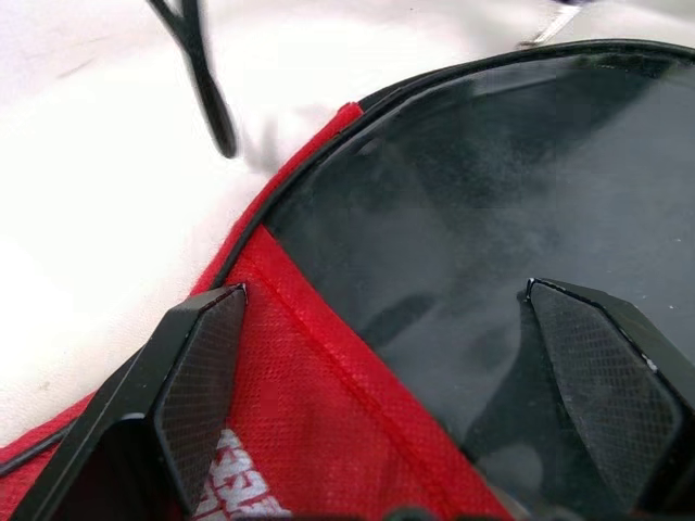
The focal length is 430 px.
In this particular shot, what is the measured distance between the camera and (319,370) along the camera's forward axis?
3.75 inches

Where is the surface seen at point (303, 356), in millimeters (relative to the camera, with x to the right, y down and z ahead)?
(-9, 22, 96)

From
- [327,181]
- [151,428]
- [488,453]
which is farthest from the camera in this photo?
[327,181]

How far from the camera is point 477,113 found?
0.451ft

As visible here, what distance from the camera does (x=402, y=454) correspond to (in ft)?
0.275

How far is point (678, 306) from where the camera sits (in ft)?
0.345

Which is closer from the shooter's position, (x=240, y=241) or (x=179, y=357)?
(x=179, y=357)

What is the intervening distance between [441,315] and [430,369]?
14mm

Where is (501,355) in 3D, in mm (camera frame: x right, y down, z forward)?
(37, 22, 99)

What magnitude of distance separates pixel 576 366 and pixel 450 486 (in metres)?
0.034

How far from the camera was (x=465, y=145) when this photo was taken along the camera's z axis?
0.131 meters

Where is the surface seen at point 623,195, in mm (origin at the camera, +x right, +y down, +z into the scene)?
(82, -19, 123)

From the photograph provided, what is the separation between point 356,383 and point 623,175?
0.103m

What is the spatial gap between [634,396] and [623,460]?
0.037 ft

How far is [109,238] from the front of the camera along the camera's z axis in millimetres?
129

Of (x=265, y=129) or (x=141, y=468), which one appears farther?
(x=265, y=129)

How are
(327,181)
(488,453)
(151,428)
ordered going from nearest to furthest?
(151,428), (488,453), (327,181)

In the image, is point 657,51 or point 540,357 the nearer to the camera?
point 540,357

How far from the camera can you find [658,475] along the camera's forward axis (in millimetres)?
61

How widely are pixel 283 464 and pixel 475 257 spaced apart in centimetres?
6.8

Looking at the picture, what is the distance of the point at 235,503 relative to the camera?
8.3cm

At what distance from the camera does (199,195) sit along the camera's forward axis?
0.137 m
